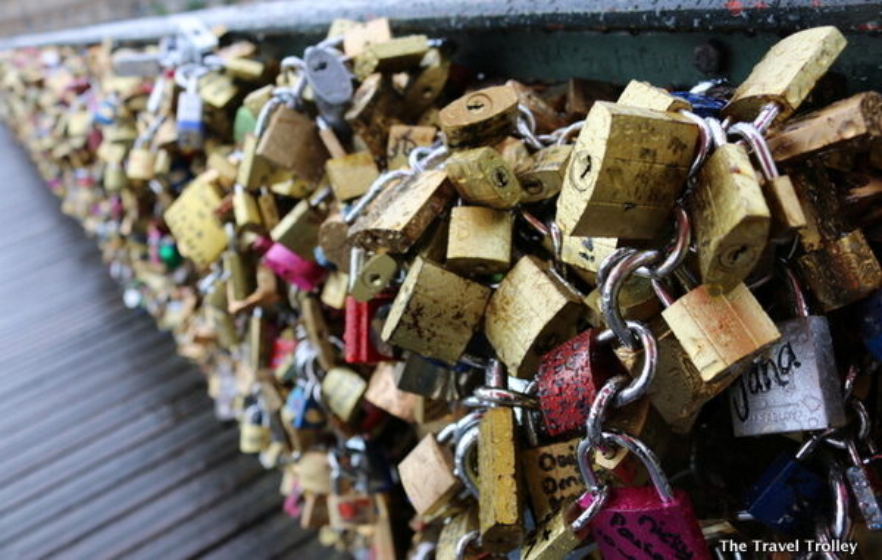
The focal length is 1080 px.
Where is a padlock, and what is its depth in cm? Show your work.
Location: (728, 216)
Opposite edges: (718, 122), (728, 290)
Apparent size = sqrt((728 - 718)**2 + (290 - 122)**2) = 168 px
True size ~ 5.3 cm
Distance = focal length * true size / apparent size = 1080 * 5.3 / 168 = 34.1 cm
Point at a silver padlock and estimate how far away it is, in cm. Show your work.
Location: (791, 379)
Opposite edges: (768, 432), (819, 316)
Apparent size = sqrt((819 - 768)**2 + (432 - 316)**2) = 127 px
True size ~ 4.4 cm
Distance = focal length * true size / apparent size = 1080 * 4.4 / 127 = 37.4 cm
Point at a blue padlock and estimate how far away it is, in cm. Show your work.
Location: (788, 494)
Opposite edges: (772, 526), (813, 440)
Apparent size = sqrt((813 - 772)**2 + (526 - 440)**2) = 95 px
True size ~ 3.5 cm
Distance = focal length * true size / apparent size = 1080 * 3.5 / 95 = 39.8 cm
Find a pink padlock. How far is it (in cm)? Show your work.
Location: (293, 268)
Opposite edges: (266, 252), (321, 281)
Apparent size = sqrt((321 - 266)**2 + (281 - 252)**2) = 62 px
True size ~ 3.5 cm
Distance = focal length * true size / apparent size = 1080 * 3.5 / 62 = 61.0 cm
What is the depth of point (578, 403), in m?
0.39
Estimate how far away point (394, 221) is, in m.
0.44
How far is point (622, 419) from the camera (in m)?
0.40
